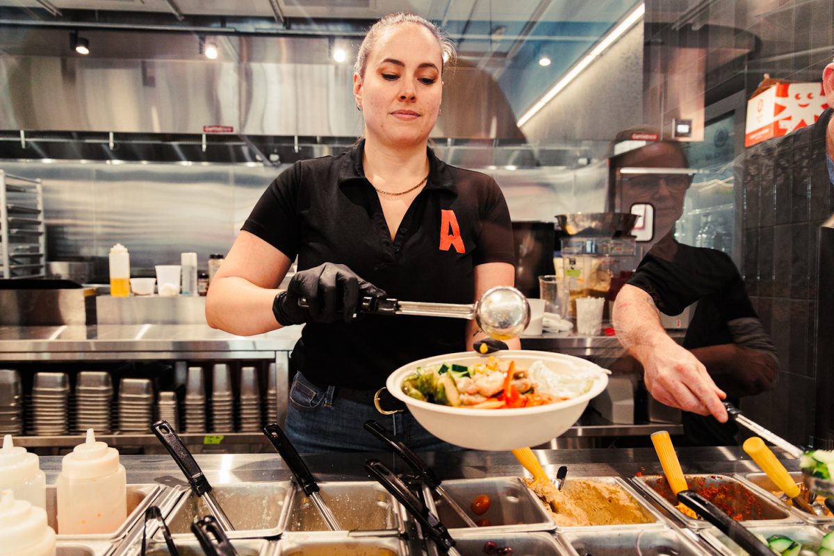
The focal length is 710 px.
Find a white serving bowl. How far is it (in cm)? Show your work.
Pixel: (500, 419)
Endpoints: (409, 409), (604, 389)
Size in the image = √((604 - 409)² + (409 - 389)²) = 196 px
True size ≈ 19.5 cm
Depth = focal length × true size / size in the image = 710 × 19.5 / 196 = 70.6 cm
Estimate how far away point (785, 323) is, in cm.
118.2
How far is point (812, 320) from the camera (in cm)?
114.9
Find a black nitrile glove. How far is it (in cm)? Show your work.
Pixel: (322, 295)
Endpoints: (272, 308), (372, 284)
Size in the image = √((372 - 272)² + (308 - 284)²) = 103 px
True size ≈ 12.2 cm
Depth = focal length × true size / size in the image = 710 × 12.2 / 103 = 84.1 cm
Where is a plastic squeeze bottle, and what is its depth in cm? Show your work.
Pixel: (91, 489)
Endpoints: (87, 533), (92, 429)
Size in the image = √((92 - 87)² + (533 - 429)²) = 104 px
True size ≈ 12.1 cm
Depth = focal length × true size / size in the image = 710 × 12.1 / 104 = 82.6 cm
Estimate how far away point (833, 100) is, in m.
1.092
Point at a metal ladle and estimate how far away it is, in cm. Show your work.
Pixel: (485, 311)
Endpoints: (299, 302), (529, 314)
Size in the image = √((529 - 299)² + (314 - 302)²) = 230 px
True size ≈ 26.7 cm
Depth = focal length × true size / size in the image = 710 × 26.7 / 230 = 82.4 cm
